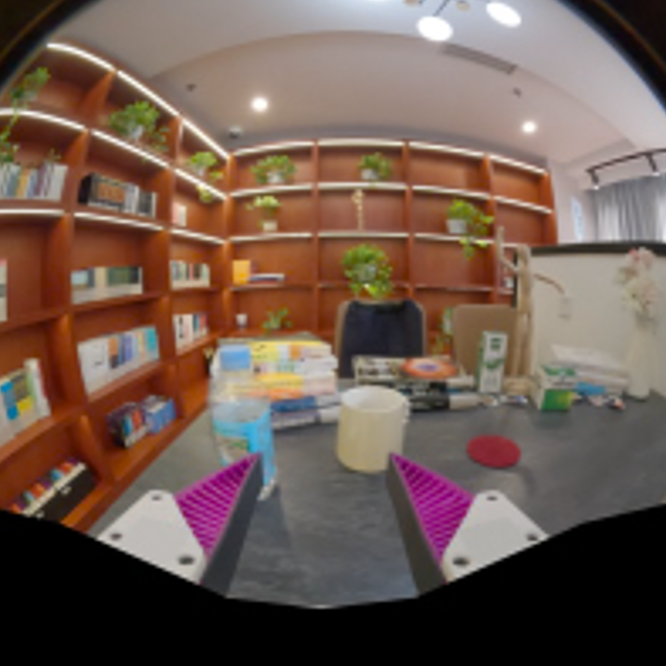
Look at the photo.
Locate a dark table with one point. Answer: (552, 471)
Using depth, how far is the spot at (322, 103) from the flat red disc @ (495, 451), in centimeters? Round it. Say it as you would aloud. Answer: two hundred forty-seven centimetres
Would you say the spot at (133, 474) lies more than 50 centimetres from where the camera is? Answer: yes
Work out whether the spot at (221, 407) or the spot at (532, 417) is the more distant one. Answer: the spot at (532, 417)
